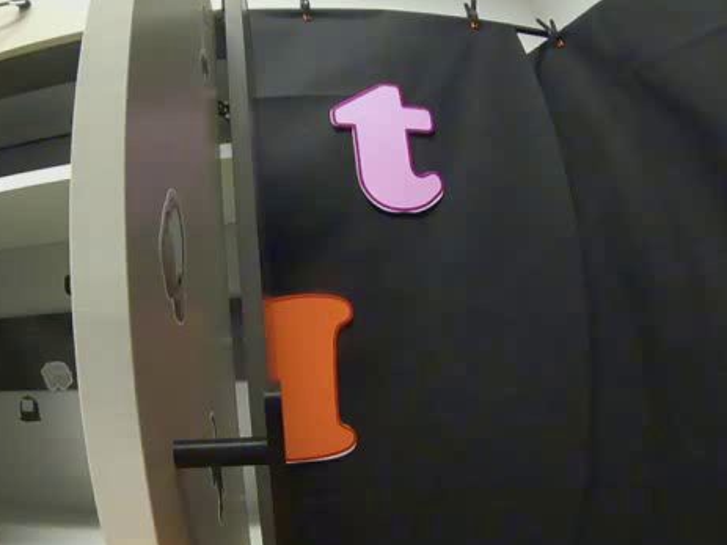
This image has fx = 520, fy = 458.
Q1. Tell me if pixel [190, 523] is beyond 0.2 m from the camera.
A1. no

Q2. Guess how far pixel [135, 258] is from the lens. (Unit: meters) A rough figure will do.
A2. 0.13 m

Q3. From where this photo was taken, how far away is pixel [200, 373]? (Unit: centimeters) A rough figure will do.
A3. 21 cm

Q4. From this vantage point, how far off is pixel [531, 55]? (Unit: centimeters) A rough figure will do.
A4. 107 cm

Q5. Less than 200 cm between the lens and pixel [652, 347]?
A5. yes

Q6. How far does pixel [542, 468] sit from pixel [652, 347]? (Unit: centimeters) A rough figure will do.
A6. 35 cm

